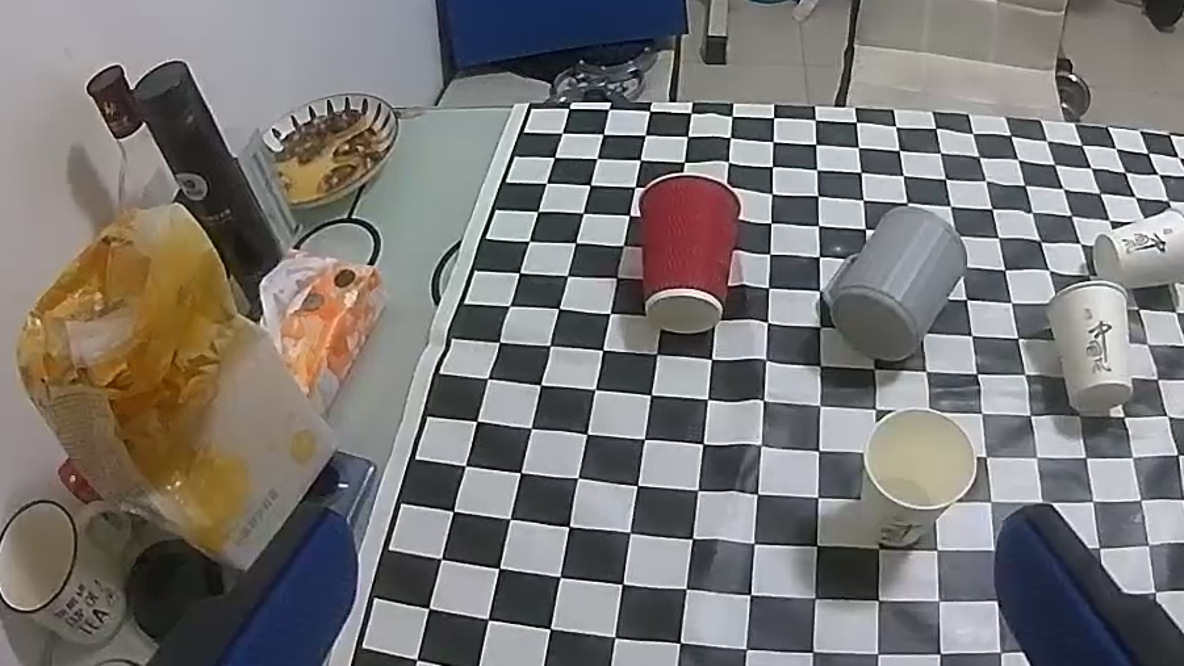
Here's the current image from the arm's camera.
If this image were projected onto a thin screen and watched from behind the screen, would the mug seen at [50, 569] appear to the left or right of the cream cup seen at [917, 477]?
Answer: right
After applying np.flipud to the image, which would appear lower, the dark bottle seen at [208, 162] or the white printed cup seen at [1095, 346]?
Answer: the dark bottle
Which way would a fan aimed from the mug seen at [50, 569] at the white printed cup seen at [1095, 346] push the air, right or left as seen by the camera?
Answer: right
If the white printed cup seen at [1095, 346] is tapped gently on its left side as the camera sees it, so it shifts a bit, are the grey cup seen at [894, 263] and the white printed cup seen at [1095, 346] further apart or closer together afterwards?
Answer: further apart
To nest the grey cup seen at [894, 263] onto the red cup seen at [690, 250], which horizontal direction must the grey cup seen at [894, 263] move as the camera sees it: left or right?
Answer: left
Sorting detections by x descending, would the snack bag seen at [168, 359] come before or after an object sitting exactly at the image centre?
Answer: after
